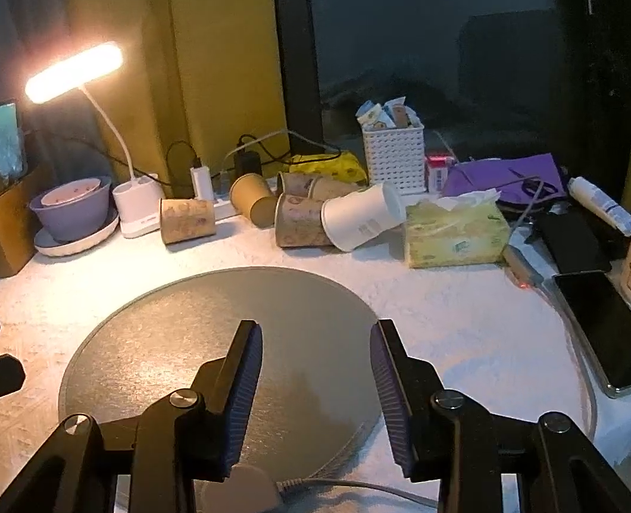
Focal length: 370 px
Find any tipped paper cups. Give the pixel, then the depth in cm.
[313, 215], 45.3 cm
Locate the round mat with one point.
[225, 320]
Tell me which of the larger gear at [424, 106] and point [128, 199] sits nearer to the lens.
not visible
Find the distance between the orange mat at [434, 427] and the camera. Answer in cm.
not found
